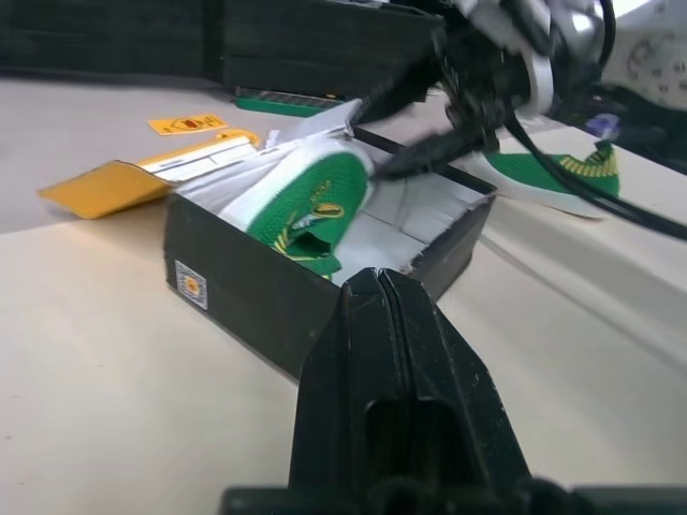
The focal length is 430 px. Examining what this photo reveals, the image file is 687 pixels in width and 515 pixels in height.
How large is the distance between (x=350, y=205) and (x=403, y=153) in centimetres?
4.6

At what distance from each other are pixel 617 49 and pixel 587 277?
0.553 feet

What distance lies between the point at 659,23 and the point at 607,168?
0.193 metres

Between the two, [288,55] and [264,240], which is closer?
[264,240]

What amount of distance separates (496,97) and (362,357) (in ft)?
0.767

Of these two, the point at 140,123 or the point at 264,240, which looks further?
the point at 140,123

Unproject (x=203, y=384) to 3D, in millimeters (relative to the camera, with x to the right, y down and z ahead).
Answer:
(-68, 60, 203)

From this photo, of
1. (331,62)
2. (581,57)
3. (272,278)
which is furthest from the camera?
(331,62)

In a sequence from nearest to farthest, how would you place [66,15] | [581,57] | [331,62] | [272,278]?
[272,278] → [581,57] → [66,15] → [331,62]

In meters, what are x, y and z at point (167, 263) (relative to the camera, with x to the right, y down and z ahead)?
(-0.097, 0.002, 0.232)

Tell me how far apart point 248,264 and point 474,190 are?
15.8 centimetres

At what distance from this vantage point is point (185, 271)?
0.225 m

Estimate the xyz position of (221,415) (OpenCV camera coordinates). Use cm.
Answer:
(-5.6, 7.2, 19.3)

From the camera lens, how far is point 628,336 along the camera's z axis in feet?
0.954

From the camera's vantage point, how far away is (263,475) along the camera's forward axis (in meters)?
0.178

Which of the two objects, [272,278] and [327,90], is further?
[327,90]

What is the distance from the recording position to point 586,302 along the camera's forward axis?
314 millimetres

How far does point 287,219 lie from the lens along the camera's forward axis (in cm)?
23.8

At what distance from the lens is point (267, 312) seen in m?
0.200

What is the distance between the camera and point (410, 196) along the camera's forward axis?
29.2 centimetres

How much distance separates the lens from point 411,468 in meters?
0.061

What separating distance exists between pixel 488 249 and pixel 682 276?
0.601ft

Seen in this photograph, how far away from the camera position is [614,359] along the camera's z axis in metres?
0.269
